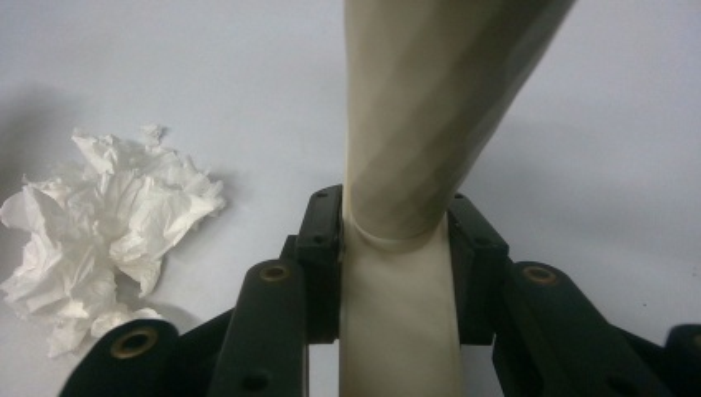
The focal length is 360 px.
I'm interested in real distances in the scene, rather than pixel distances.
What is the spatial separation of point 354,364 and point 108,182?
18.6 centimetres

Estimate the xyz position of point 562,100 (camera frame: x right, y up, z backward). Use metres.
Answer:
(0.113, 0.052, -0.189)

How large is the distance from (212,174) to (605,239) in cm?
21.1

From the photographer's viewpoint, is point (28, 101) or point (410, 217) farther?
point (28, 101)

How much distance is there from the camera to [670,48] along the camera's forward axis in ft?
0.614

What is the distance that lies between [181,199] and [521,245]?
17.4 centimetres

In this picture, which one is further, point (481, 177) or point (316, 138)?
point (316, 138)

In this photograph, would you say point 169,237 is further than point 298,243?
Yes

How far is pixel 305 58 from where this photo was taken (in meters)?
0.250

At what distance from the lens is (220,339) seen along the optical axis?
0.067m

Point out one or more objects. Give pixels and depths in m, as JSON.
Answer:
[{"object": "tissue", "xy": [100, 230], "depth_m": 0.184}, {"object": "brush handle", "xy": [397, 248], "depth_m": 0.086}]

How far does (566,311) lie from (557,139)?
0.478 ft

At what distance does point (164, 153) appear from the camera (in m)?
0.243

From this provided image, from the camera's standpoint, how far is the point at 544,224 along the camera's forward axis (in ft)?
0.535

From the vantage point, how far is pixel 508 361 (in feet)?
0.222

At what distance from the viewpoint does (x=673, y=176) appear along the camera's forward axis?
15.9cm

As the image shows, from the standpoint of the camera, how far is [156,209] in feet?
0.630

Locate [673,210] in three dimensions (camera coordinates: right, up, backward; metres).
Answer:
(0.138, -0.005, -0.153)
